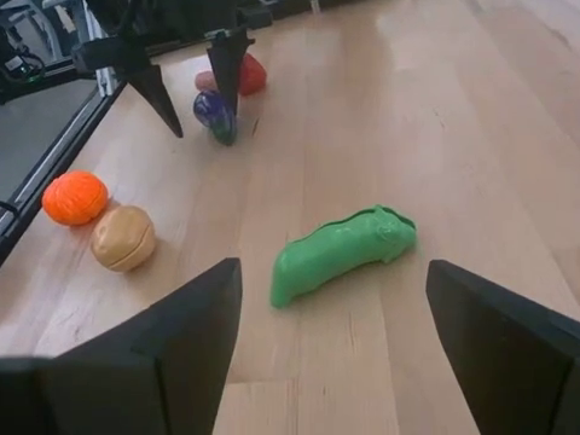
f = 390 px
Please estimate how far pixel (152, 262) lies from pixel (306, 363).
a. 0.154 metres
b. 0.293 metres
a.
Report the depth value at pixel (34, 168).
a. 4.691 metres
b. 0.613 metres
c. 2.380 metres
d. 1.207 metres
c.
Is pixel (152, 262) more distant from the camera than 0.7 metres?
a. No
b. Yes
a.
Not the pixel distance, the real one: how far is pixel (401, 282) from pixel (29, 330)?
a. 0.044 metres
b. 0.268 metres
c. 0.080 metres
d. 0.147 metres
b.
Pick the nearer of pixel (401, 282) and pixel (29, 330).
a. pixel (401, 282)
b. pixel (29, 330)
a.
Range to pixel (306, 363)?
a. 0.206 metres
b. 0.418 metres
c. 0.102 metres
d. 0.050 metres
a.
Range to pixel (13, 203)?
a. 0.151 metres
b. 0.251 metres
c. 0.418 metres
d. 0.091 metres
c.
